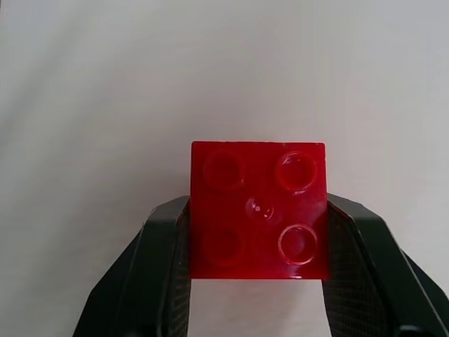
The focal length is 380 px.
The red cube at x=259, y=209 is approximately 31 mm in width.
